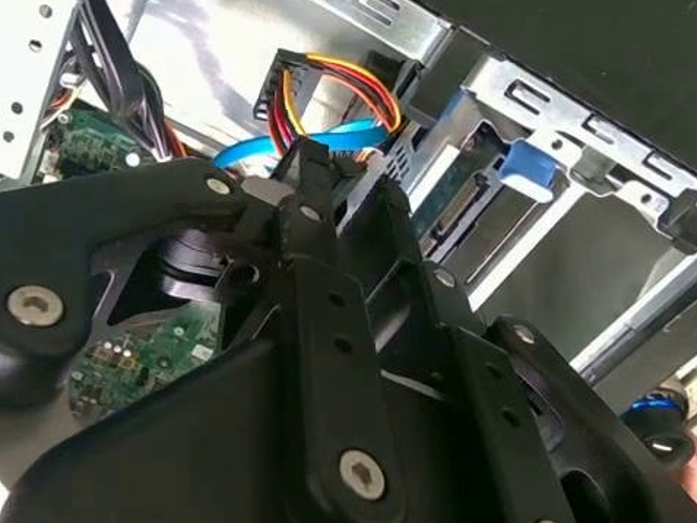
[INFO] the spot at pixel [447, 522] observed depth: 7 cm
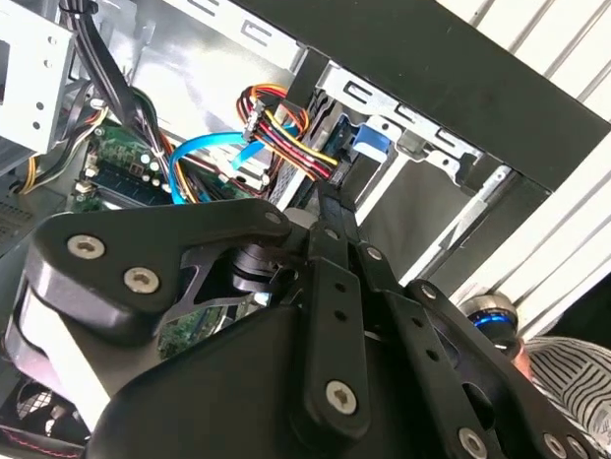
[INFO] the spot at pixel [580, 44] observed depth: 31 cm
